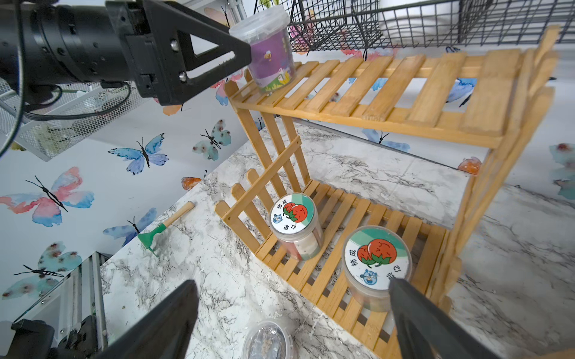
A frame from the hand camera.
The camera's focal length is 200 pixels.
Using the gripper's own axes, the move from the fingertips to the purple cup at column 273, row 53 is 1.9 centimeters to the left, 10.4 centimeters up and 19.2 centimeters forward.
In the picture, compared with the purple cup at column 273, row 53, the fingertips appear lower.
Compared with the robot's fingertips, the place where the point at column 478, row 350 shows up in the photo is lower.
